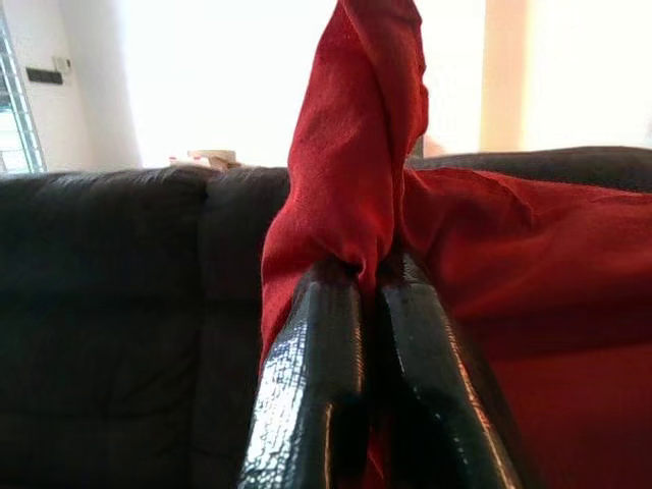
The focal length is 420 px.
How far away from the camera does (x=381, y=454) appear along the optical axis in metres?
0.066

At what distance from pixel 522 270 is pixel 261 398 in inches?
2.91

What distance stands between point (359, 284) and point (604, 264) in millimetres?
67

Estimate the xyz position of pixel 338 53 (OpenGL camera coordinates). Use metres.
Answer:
(0.002, 0.043, -0.095)

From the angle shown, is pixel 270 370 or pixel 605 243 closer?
pixel 270 370

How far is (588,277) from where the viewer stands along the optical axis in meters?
0.101

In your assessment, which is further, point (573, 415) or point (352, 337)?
point (573, 415)

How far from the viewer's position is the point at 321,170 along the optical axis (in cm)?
8.9

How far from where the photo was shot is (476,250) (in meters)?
0.105

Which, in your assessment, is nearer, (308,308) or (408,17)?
(308,308)

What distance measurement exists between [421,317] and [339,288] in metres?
0.014

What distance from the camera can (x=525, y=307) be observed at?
10.1 cm

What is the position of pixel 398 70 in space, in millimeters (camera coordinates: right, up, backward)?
(14, 36, -86)

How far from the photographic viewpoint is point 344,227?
83 millimetres

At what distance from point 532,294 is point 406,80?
0.194ft

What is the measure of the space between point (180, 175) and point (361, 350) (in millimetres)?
577

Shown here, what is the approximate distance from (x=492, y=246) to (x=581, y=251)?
22 mm

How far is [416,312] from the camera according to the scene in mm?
65

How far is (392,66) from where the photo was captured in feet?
0.283

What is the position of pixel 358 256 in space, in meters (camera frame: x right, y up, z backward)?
(0.006, -0.003, -0.080)

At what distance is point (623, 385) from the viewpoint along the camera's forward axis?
94mm
